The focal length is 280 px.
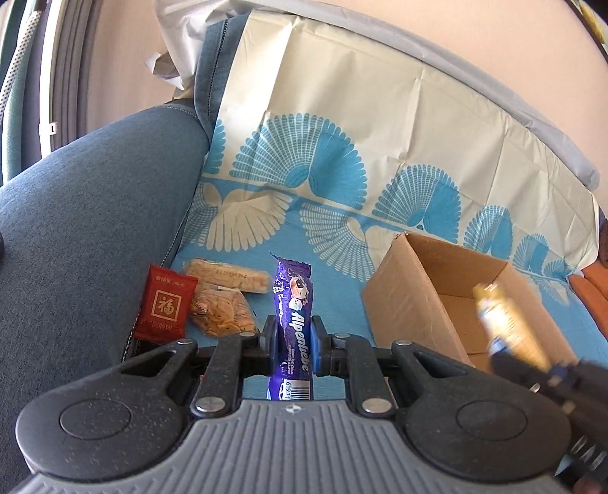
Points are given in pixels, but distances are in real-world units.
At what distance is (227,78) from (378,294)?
0.486 m

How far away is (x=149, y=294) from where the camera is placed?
0.265 m

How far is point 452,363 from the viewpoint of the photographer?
0.250 feet

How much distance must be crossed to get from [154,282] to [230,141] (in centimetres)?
31.7

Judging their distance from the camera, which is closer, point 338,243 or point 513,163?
point 338,243

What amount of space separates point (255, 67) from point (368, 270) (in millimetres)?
449

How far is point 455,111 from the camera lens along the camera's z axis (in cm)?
55.1

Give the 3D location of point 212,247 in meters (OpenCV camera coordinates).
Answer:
(-0.127, -0.011, 0.414)

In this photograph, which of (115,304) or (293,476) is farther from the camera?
(115,304)

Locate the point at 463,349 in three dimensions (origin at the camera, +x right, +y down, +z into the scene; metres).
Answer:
(0.157, 0.089, 0.222)

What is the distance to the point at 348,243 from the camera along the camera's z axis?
546 millimetres

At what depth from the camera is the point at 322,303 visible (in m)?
0.418

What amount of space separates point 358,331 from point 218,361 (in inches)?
13.47

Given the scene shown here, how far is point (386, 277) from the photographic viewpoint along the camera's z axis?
1.277 ft

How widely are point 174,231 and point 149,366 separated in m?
0.319

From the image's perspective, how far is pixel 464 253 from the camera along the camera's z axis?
41.3 cm

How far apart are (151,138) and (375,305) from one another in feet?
1.331

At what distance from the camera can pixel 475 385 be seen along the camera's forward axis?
60 mm

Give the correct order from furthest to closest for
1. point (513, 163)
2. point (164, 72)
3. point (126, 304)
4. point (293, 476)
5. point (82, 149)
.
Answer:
point (513, 163)
point (164, 72)
point (82, 149)
point (126, 304)
point (293, 476)

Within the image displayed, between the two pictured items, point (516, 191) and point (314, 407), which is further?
point (516, 191)

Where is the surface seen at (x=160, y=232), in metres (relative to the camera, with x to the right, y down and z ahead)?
(-0.154, -0.025, 0.294)

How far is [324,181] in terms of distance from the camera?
0.532 m

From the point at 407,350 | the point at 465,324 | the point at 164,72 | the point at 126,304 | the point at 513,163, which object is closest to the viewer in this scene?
the point at 407,350
